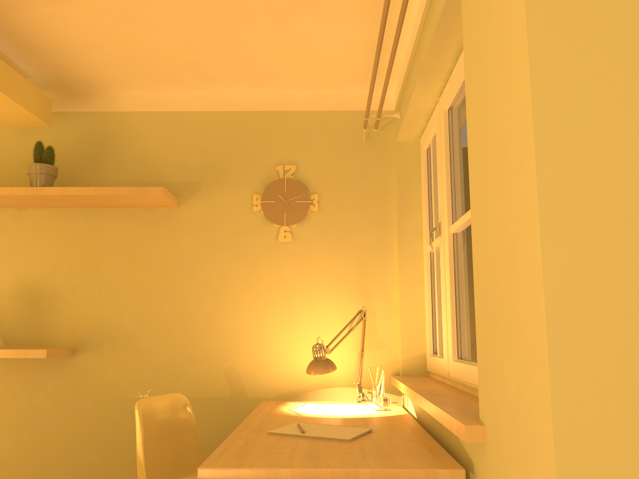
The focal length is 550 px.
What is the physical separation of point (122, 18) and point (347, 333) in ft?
5.76

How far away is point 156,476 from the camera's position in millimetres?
2265

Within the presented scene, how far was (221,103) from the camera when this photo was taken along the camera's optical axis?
315cm

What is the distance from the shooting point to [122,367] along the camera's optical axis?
115 inches

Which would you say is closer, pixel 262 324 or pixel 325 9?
pixel 325 9

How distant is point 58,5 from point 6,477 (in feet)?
7.59

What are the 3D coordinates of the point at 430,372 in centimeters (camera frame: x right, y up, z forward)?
(57, -68, 281)

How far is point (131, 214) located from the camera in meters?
3.05

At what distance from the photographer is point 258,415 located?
7.53 feet

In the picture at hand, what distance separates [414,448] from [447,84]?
4.80 feet

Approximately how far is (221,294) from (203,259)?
21 cm

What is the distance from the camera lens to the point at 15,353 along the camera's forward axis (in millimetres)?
2639

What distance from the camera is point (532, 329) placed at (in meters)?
1.02

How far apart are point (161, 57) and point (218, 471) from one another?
2073 millimetres

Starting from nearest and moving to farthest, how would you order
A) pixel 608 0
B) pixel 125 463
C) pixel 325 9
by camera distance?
pixel 608 0
pixel 325 9
pixel 125 463

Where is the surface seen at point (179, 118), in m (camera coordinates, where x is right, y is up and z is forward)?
(-0.80, 0.69, 3.14)

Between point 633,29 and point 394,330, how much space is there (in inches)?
82.1

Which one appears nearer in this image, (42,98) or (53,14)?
(53,14)

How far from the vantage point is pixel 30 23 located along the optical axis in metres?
2.44

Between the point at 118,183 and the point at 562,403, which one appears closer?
the point at 562,403

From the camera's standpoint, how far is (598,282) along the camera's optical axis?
0.96m

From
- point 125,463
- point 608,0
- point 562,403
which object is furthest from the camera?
point 125,463

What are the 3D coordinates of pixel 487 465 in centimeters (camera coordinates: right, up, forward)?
(40, -53, 131)
